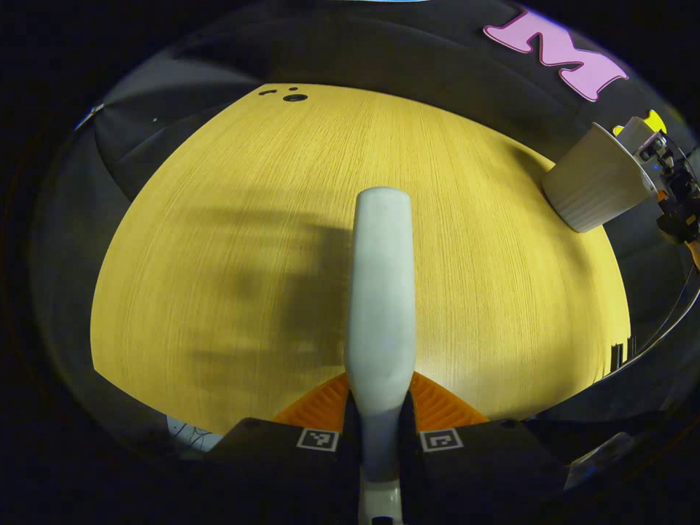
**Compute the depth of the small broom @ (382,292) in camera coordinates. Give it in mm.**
Roughly 117 millimeters.

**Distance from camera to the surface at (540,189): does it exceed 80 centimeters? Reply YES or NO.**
NO

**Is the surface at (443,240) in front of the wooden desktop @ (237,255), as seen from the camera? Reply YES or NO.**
NO

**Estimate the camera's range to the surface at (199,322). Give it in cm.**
I'd estimate 19.5 centimeters.

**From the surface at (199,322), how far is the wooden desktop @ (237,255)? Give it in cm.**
Looks like 9.1 centimeters.

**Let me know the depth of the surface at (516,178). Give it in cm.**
Its depth is about 39.9 centimeters.

